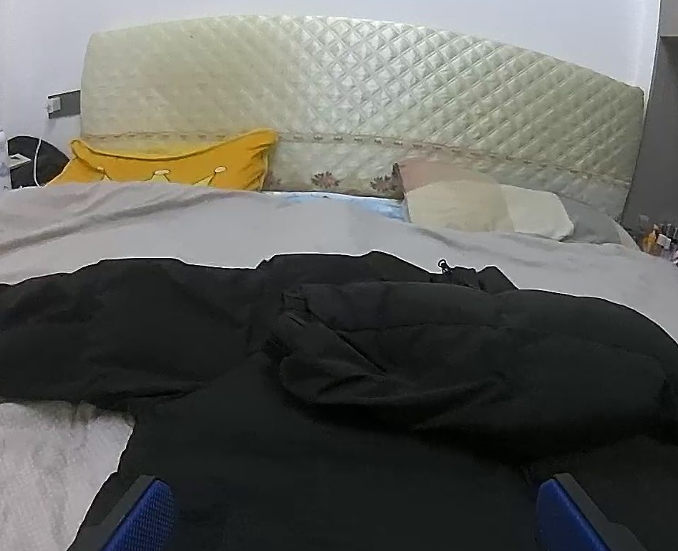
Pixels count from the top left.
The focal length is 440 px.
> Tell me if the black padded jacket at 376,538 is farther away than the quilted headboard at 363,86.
no
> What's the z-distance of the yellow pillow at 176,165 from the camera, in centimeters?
Maybe 106.0 cm.
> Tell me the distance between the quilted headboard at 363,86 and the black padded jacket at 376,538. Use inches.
I'd say 45.8 in.
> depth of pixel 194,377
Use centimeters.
34.0 cm or so.
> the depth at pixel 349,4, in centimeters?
Roughly 112.0 cm.
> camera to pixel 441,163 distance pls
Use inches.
Around 46.2 in.
